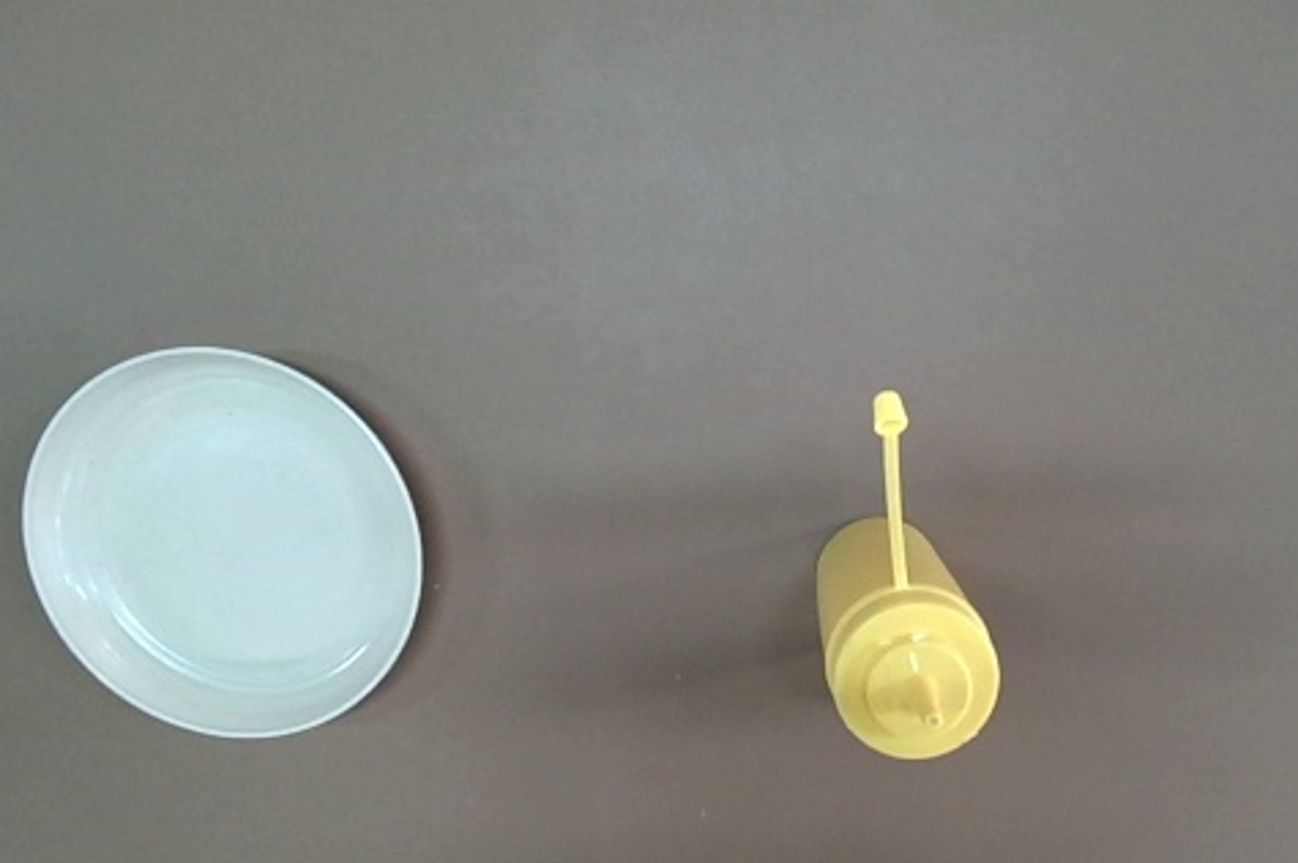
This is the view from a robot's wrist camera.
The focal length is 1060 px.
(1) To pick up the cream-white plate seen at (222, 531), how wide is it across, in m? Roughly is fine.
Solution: 0.20
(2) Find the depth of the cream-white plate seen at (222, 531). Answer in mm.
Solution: 537
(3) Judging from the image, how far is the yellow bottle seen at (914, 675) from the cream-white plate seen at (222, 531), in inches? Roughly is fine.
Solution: 15
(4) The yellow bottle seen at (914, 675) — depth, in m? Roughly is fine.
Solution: 0.38
